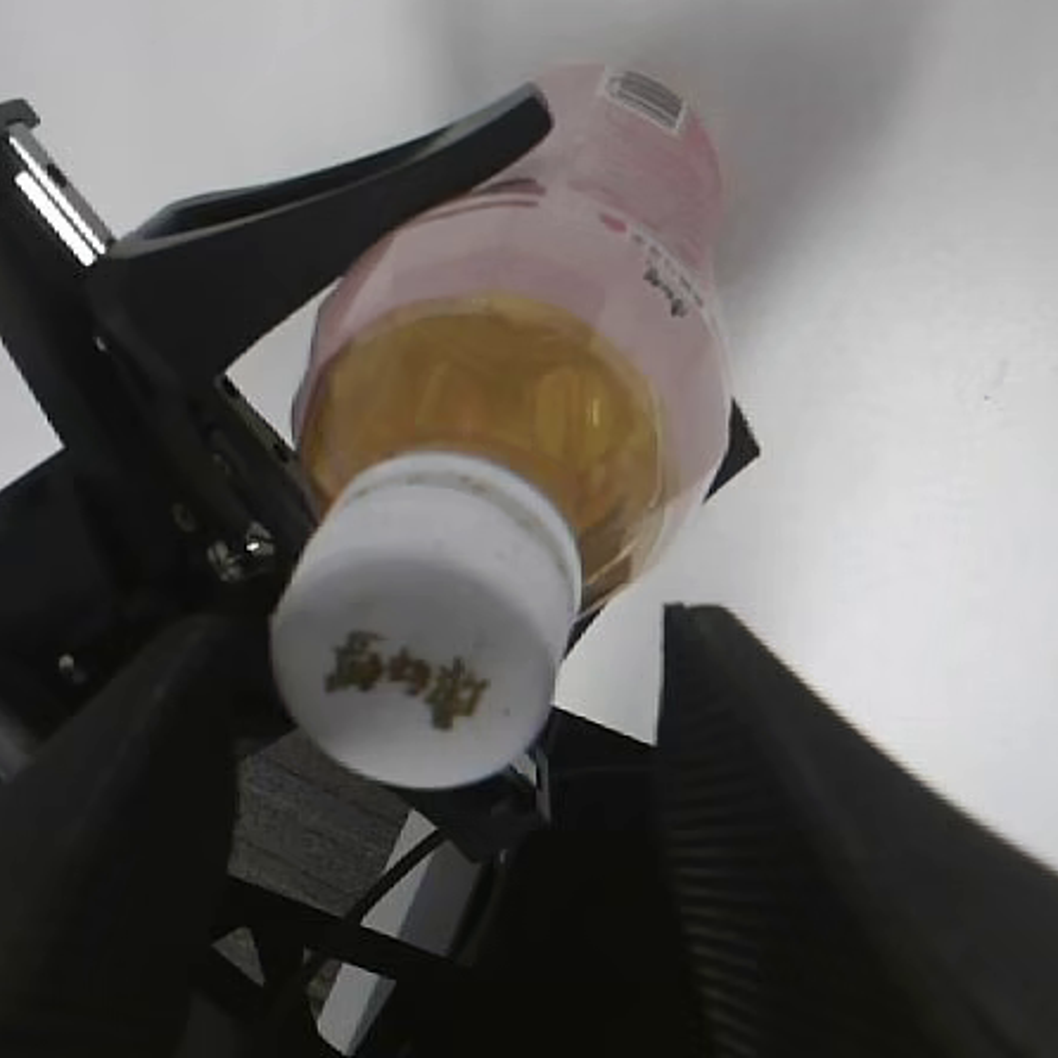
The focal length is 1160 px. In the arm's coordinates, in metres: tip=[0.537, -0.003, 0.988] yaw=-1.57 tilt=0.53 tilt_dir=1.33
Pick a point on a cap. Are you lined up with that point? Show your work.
Cap: at (413, 625)
Where the gripper would land: (447, 690)
Gap right in the picture ≈ 0.004 m
Gap up in the picture ≈ 0.014 m
Picture right, in the arm's axes = (cos(yaw), sin(yaw)) = (cos(-1.57), sin(-1.57)) = (0.001, -1.000)
Picture up, in the arm's axes = (-sin(yaw), cos(yaw)) = (1.000, 0.001)
Move = gap right · picture right + gap up · picture up = 0.004 · (0.001, -1.000) + 0.014 · (1.000, 0.001) = (0.014, -0.004) m
New position = tip + move = (0.537, -0.003) + (0.014, -0.004) = (0.551, -0.007) m
Length of the move = √(0.014² + (-0.004)²) = 0.015 m
Lined up (within 0.02 m)? 0.015 < 0.02, so yes
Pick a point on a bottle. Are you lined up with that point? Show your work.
Bottle: at (527, 373)
Where the gripper would land: (447, 690)
Gap right in the picture ≈ -0.001 m
Gap up in the picture ≈ 0.030 m
Picture right, in the arm's axes = (cos(yaw), sin(yaw)) = (cos(-1.57), sin(-1.57)) = (0.001, -1.000)
Picture up, in the arm's axes = (-sin(yaw), cos(yaw)) = (1.000, 0.001)
Move = gap right · picture right + gap up · picture up = -0.001 · (0.001, -1.000) + 0.030 · (1.000, 0.001) = (0.030, 0.001) m
New position = tip + move = (0.537, -0.003) + (0.030, 0.001) = (0.567, -0.002) m
Length of the move = √(0.030² + 0.001²) = 0.030 m
Lined up (within 0.02 m)? 0.030 ≥ 0.02, so no
